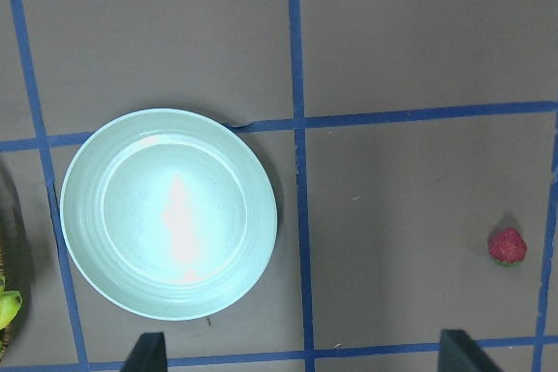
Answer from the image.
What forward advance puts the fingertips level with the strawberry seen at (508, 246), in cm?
26.1 centimetres
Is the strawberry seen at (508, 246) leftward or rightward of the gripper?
Right
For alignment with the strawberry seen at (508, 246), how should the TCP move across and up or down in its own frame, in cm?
20.3 centimetres right / 2.8 centimetres down
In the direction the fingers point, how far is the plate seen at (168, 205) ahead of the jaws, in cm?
27.3 centimetres
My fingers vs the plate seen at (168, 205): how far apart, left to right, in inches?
4.5 inches left
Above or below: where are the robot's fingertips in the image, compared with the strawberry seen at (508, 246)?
Below
